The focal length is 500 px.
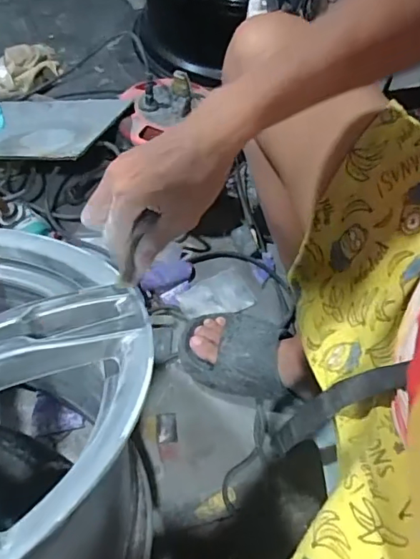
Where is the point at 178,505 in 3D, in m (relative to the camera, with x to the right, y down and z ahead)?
(-0.041, 0.281, 0.646)

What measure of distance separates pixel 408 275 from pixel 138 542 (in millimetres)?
358

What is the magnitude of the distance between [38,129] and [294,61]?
55.3 cm

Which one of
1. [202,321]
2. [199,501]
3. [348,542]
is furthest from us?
[202,321]

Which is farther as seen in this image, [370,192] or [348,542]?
[370,192]

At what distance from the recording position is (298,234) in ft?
1.894

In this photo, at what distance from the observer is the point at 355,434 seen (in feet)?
1.445

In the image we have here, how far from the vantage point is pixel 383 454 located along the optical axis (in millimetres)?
390

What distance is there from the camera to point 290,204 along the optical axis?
56.5cm

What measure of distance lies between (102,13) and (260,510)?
109.1 cm

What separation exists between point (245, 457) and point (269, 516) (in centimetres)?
7.5

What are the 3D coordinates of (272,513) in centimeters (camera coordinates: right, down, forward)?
(7.6, 28.9, 64.7)

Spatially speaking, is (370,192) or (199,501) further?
(199,501)

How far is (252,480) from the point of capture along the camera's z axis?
0.668 metres

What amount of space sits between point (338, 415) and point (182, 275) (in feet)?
1.337

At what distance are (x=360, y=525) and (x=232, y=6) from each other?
869mm

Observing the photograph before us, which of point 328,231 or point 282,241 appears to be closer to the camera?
point 328,231

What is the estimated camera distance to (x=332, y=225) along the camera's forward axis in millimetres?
482

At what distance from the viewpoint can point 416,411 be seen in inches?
12.05

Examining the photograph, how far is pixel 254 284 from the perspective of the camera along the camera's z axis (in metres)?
0.834

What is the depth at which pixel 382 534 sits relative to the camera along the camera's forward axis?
350 mm

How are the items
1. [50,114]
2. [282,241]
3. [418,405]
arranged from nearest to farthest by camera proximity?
[418,405] → [282,241] → [50,114]

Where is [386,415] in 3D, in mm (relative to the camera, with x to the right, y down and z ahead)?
(138, 106, 411)
